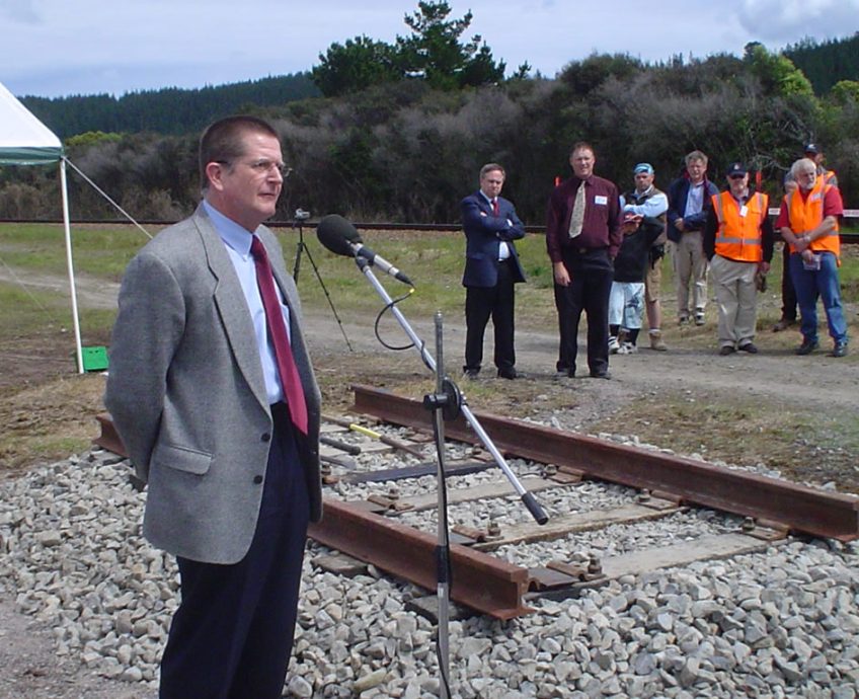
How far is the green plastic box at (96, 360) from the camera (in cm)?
1321.1
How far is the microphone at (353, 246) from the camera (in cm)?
482.8
